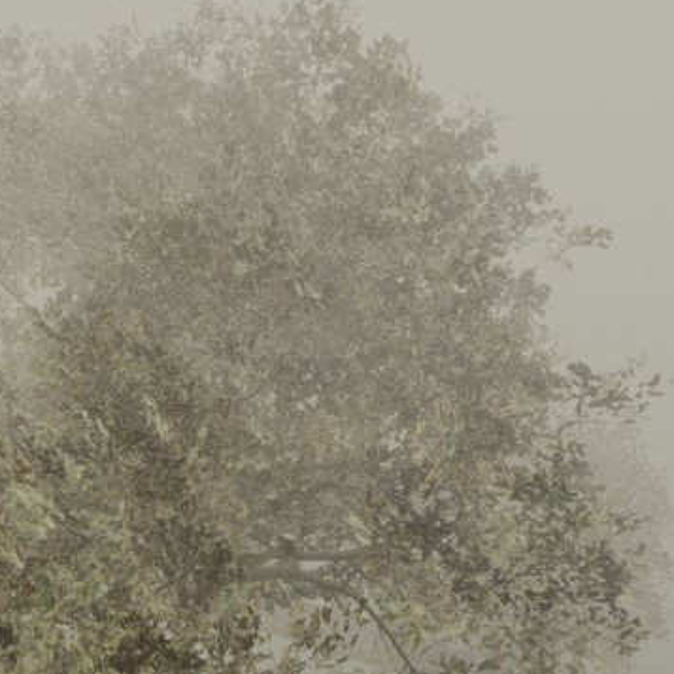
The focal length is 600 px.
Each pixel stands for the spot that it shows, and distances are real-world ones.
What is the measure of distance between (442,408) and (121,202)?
18.9ft

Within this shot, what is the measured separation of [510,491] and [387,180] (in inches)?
196

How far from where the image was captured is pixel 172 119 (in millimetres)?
10080

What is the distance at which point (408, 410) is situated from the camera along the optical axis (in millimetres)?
9801

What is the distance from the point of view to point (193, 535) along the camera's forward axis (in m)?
8.24

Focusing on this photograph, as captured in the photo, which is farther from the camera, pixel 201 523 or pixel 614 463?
pixel 614 463

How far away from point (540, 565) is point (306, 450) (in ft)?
12.5

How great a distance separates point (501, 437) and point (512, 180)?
5175 millimetres

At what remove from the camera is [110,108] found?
10.5 m

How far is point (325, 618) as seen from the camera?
8518 mm

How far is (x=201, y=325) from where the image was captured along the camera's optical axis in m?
10.4

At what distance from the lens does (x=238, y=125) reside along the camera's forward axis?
11.2 m

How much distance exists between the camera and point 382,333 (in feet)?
33.1

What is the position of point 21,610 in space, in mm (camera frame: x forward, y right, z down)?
(8359, -4596, 3957)

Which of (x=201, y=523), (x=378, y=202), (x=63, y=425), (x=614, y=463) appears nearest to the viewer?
(x=63, y=425)

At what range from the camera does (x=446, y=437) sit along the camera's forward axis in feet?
33.1

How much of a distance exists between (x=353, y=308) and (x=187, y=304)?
3.34 metres

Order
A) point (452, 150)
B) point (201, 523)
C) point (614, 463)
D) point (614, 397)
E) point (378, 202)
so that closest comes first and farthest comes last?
point (201, 523) → point (378, 202) → point (614, 397) → point (452, 150) → point (614, 463)

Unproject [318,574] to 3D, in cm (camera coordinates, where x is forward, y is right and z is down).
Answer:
(1146, -43, 434)

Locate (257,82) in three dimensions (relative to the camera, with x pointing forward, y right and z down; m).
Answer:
(9.11, -1.26, -3.98)

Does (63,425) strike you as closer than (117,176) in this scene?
Yes

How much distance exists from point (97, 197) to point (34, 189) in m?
4.20

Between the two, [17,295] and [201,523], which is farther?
[17,295]
